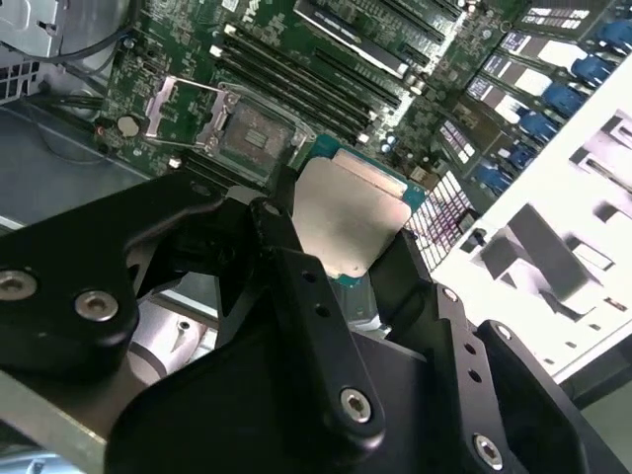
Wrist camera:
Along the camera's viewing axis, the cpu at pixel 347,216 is 14.3 centimetres out.
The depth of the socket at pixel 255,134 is 37.9 centimetres.
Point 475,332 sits 11.3 centimetres from the camera.
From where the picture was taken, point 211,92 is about 36.1 centimetres away.
